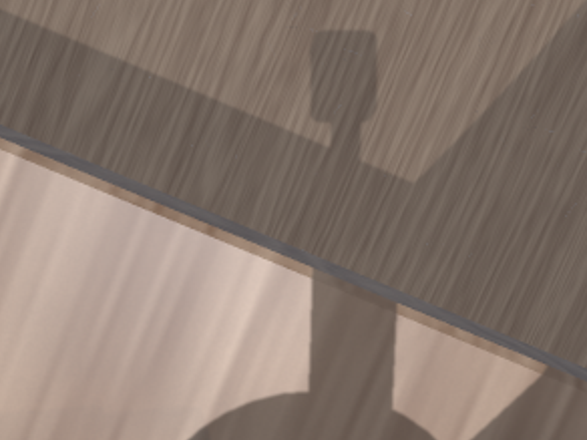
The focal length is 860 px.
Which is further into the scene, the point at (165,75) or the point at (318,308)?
The point at (165,75)
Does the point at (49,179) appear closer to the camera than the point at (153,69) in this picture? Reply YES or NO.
YES
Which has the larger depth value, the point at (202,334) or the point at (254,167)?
The point at (254,167)
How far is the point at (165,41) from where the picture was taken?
0.92 metres
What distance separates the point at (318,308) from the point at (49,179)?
0.06 metres
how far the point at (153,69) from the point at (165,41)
0.03 metres
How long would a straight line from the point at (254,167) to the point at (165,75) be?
0.14 metres
